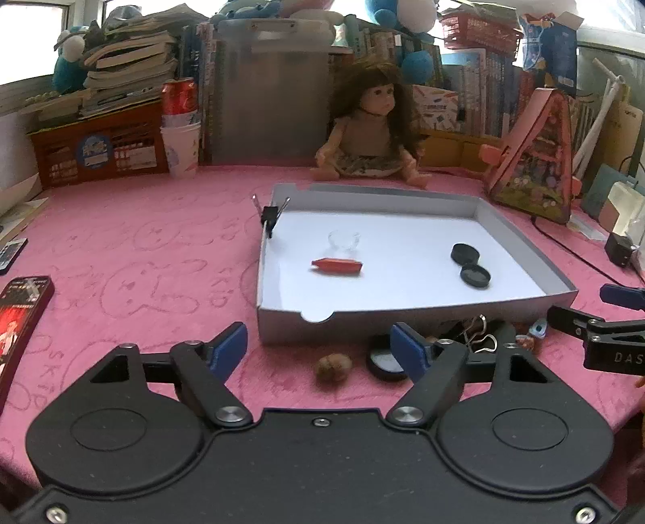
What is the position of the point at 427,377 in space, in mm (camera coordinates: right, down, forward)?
(30, 35, 77)

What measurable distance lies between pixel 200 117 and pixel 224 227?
315mm

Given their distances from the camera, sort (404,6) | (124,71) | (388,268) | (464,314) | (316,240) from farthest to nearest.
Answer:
(404,6)
(124,71)
(316,240)
(388,268)
(464,314)

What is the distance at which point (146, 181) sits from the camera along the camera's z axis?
481 millimetres

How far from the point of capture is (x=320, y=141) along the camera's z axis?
573 millimetres

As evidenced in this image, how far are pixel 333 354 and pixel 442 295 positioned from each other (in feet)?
0.436

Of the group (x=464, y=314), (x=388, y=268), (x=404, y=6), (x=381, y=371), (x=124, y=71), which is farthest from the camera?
(x=404, y=6)

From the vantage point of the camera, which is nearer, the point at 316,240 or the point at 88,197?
the point at 316,240

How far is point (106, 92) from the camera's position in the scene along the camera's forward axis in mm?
413

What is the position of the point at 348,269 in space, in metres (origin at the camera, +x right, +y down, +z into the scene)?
(0.025, 0.013, 0.274)

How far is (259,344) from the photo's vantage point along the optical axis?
20.3 centimetres

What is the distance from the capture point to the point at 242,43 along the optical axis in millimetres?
469

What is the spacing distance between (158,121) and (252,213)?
0.321 m

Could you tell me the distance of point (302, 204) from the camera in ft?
1.261

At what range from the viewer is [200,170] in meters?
0.527

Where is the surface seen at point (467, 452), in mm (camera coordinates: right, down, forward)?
(28, 39, 44)

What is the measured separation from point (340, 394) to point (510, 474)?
147 mm

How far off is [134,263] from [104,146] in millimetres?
409

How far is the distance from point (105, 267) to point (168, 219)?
117 millimetres

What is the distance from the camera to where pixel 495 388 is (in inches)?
2.51

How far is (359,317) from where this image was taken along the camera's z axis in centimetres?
19.2

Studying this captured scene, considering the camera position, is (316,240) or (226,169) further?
(226,169)

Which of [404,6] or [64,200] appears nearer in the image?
[64,200]
